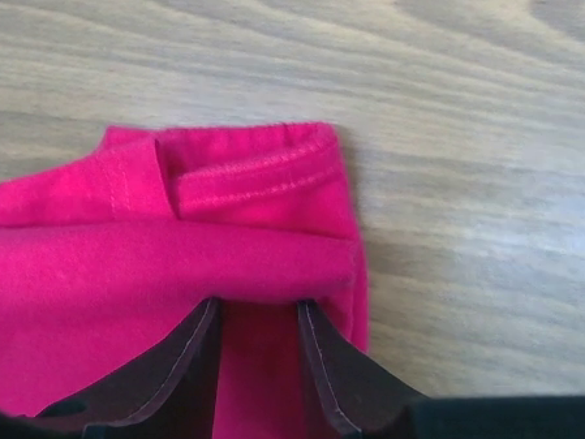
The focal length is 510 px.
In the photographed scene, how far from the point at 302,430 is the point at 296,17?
12.4cm

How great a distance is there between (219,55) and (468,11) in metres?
0.074

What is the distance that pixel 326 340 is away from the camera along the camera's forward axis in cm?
10.7

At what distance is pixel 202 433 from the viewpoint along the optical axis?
10.7 cm

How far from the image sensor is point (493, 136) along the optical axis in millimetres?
145

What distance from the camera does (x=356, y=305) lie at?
150 millimetres

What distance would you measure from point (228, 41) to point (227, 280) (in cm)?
7.5

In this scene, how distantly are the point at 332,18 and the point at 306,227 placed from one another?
62 millimetres

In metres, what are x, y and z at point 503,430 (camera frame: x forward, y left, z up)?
(0.032, -0.013, -0.013)

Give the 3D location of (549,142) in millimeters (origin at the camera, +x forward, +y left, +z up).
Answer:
(142, -70, 21)

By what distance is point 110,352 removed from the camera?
16.5 cm

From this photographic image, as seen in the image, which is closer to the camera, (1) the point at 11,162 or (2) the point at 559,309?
(2) the point at 559,309

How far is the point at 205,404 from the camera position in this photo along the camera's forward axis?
0.111 metres

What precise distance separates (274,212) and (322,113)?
0.033m

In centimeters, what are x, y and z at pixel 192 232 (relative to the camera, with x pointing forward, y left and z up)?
(15.0, 3.0, -0.4)

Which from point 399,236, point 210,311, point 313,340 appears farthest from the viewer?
point 399,236

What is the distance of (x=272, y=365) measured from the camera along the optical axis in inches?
5.97

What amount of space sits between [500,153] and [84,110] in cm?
13.4

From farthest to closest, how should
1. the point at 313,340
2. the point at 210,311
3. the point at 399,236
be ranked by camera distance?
the point at 399,236 → the point at 210,311 → the point at 313,340

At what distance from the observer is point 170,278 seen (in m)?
0.147

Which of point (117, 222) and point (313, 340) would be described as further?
point (117, 222)

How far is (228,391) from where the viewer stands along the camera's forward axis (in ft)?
0.503

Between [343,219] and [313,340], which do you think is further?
[343,219]
